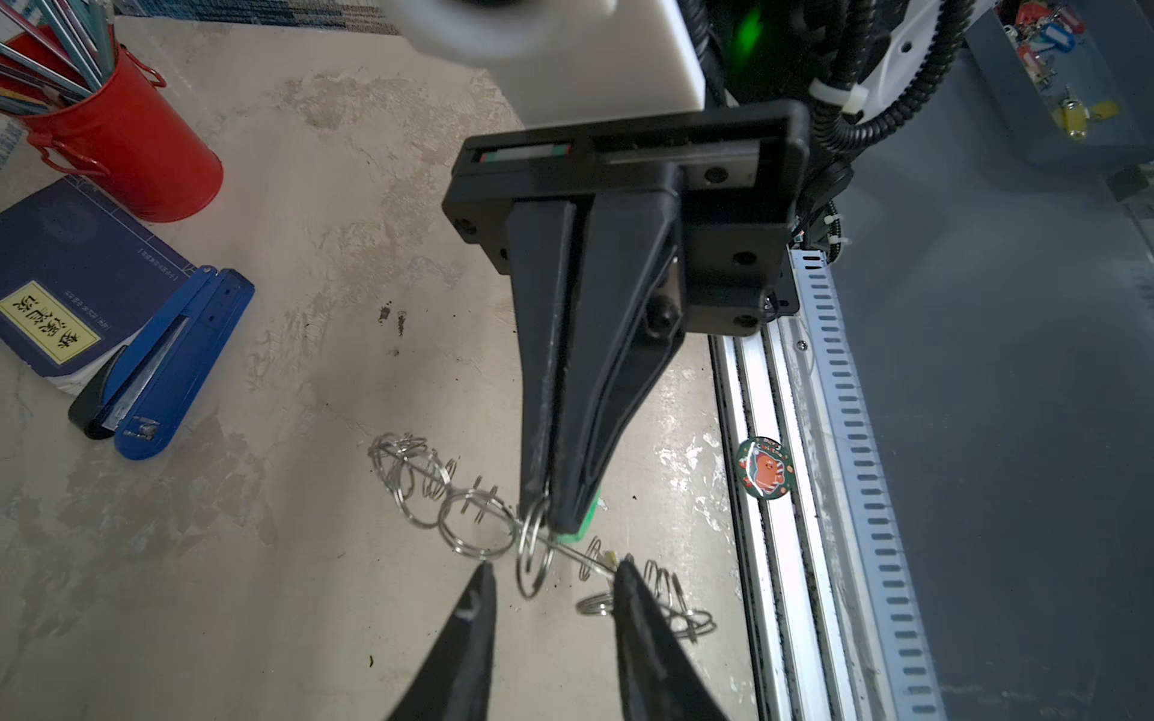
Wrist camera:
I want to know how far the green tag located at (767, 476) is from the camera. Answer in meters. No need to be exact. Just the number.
0.35
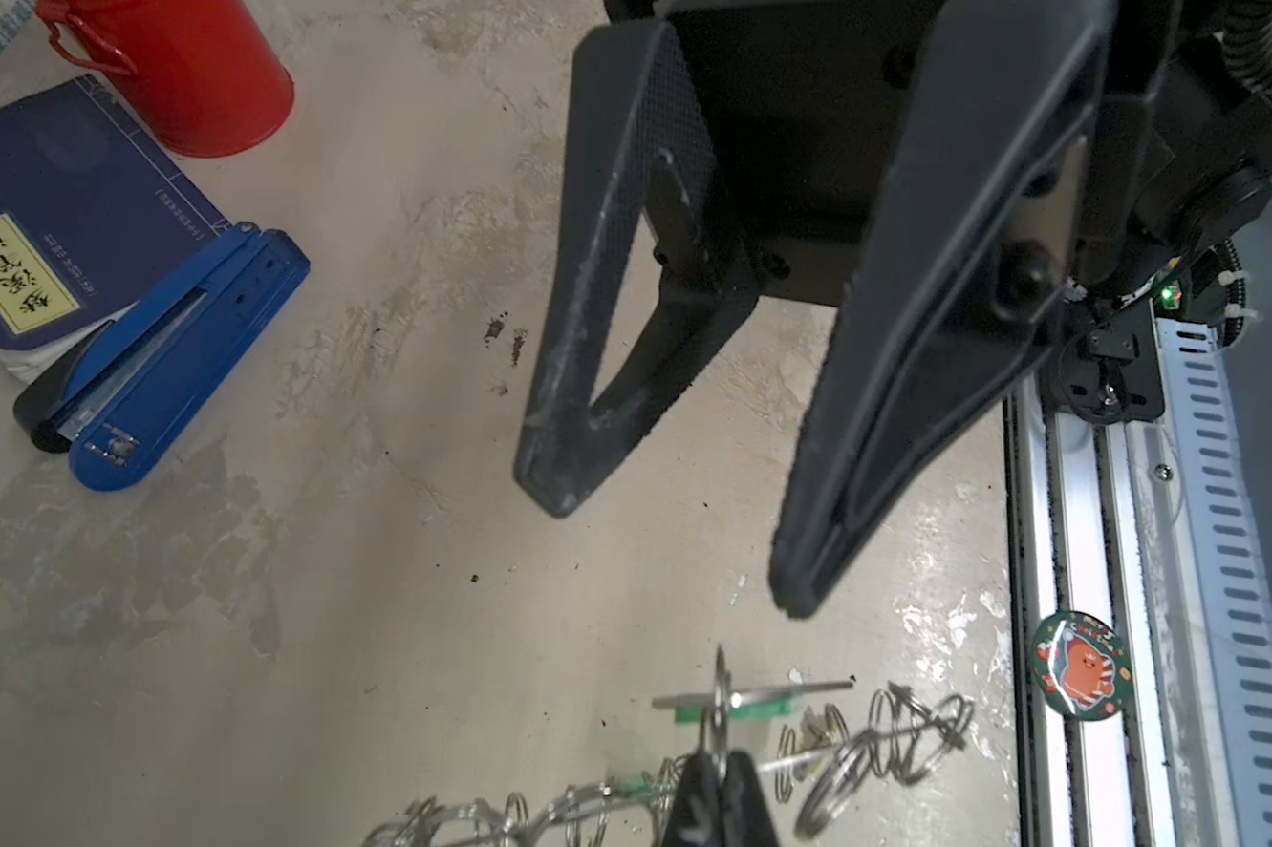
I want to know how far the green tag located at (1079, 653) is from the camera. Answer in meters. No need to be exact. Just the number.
0.33
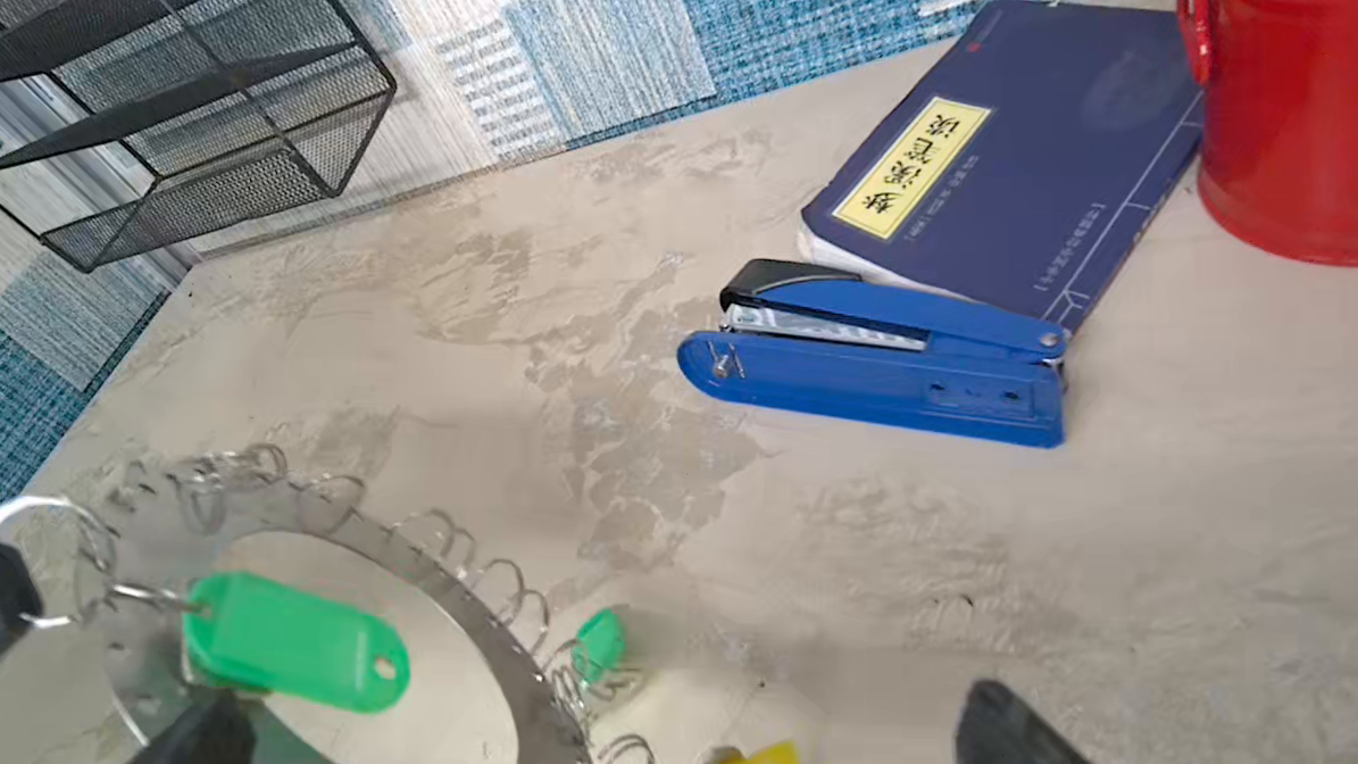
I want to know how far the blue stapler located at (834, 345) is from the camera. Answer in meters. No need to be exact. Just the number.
0.32
